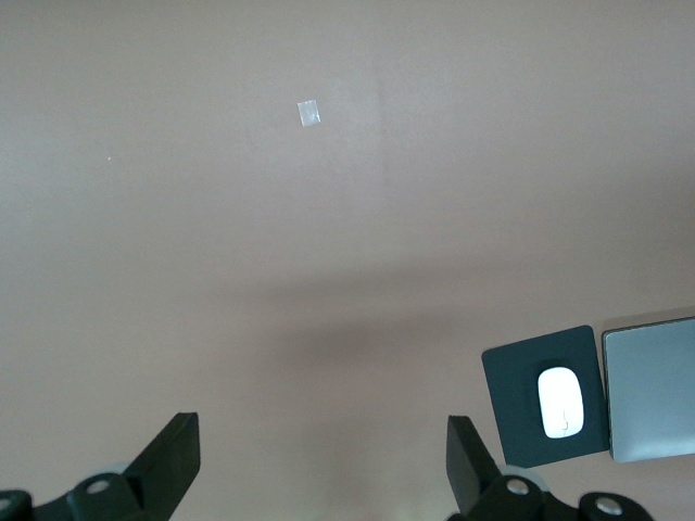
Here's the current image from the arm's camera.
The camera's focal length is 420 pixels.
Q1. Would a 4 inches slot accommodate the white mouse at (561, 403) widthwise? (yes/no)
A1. Yes

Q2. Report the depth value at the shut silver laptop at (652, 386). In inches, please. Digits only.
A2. 23.9

